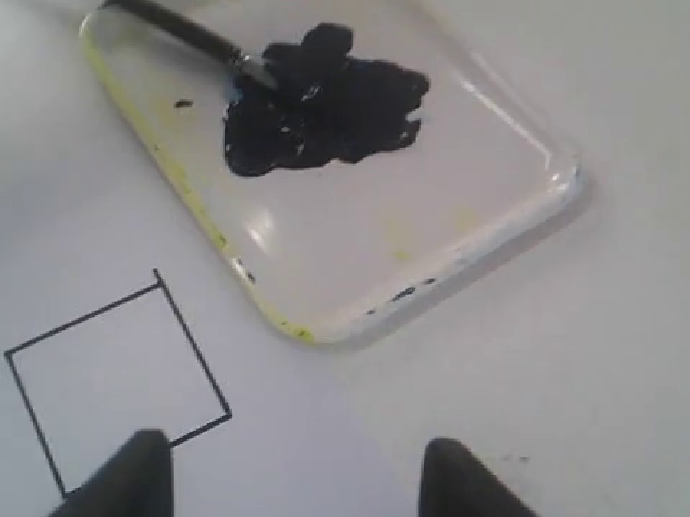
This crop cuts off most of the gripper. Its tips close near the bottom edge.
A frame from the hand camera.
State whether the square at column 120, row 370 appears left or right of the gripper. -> Left for the square at column 120, row 370.
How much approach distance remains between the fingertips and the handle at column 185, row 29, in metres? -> I'd say 0.34 metres.
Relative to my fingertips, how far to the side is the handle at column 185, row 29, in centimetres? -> From here, 7 centimetres to the left.
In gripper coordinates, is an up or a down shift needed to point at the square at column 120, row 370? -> The gripper should go down.
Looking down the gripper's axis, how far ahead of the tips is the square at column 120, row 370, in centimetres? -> Around 21 centimetres forward.
